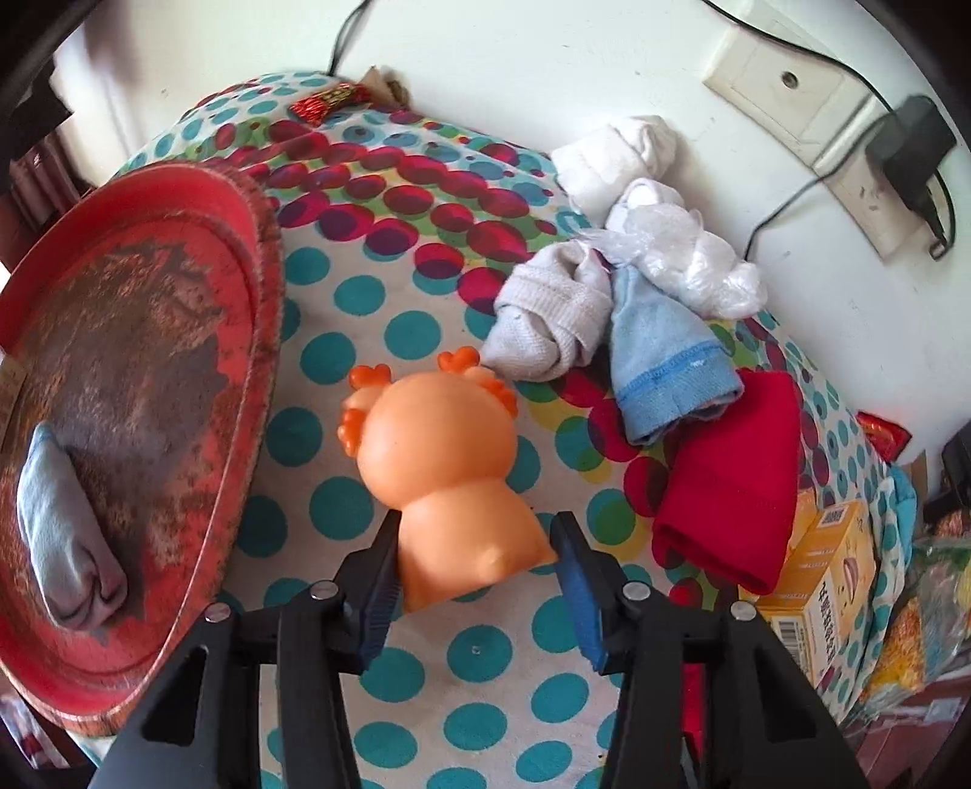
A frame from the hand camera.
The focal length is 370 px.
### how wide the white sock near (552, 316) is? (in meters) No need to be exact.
0.05 m.

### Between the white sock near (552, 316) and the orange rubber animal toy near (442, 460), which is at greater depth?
The white sock.

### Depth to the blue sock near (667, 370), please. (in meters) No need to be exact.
0.13 m.

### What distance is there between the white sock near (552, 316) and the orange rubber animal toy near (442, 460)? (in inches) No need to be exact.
3 in.

